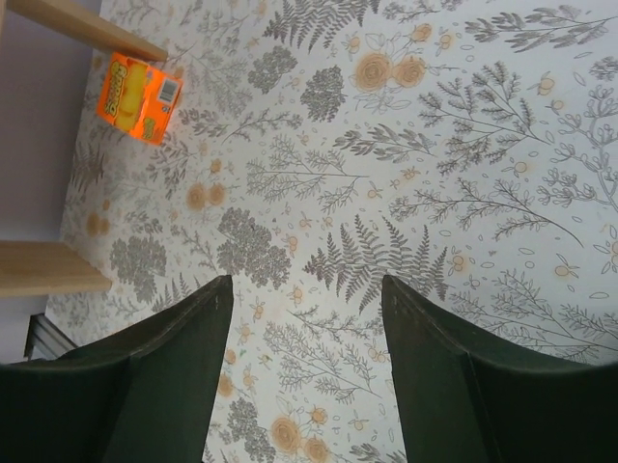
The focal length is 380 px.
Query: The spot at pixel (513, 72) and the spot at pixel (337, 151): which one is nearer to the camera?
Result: The spot at pixel (513, 72) is nearer the lens.
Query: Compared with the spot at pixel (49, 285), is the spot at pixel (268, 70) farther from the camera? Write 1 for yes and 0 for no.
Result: 0
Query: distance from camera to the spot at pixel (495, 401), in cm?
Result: 5.8 centimetres from the camera.
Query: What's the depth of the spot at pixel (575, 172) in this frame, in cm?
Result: The depth is 29.4 centimetres.
